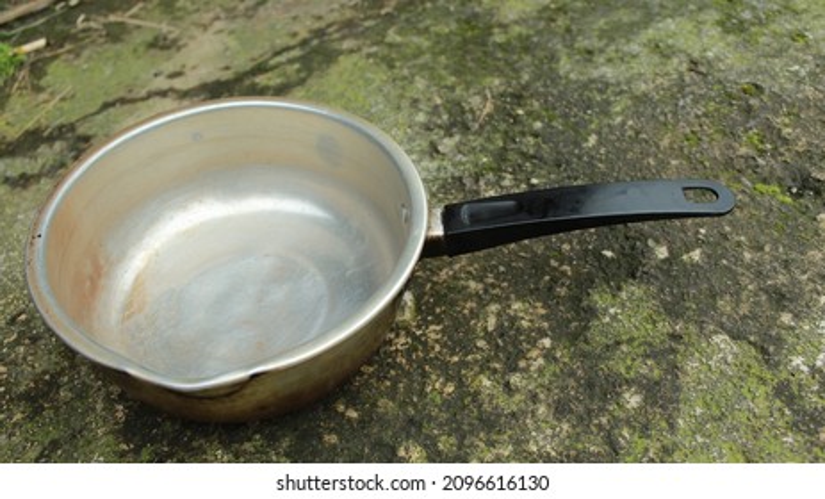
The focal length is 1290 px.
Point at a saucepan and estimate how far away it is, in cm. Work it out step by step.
Location: (268, 248)
Opposite edges: (27, 280), (727, 189)
Apparent size = √((727 − 27)² + (280 − 189)²) = 706 px
Physical size ≈ 35.9 cm
Distance from the camera = focal length × physical size ÷ apparent size = 1290 × 35.9 ÷ 706 = 65.6 cm
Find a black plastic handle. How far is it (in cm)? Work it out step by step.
Location: (571, 212)
Opposite edges: (428, 237), (727, 191)
Apparent size = √((727 − 428)² + (237 − 191)²) = 303 px
Physical size ≈ 13.9 cm
Distance from the camera = focal length × physical size ÷ apparent size = 1290 × 13.9 ÷ 303 = 59.2 cm
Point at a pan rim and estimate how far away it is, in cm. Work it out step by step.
Location: (246, 371)
Opposite edges: (29, 286), (424, 214)
Apparent size = √((424 − 29)² + (286 − 214)²) = 402 px
Physical size ≈ 17.0 cm
Distance from the camera = focal length × physical size ÷ apparent size = 1290 × 17.0 ÷ 402 = 54.6 cm
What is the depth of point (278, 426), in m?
0.589
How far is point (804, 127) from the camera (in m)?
0.707
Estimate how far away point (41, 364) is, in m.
0.629
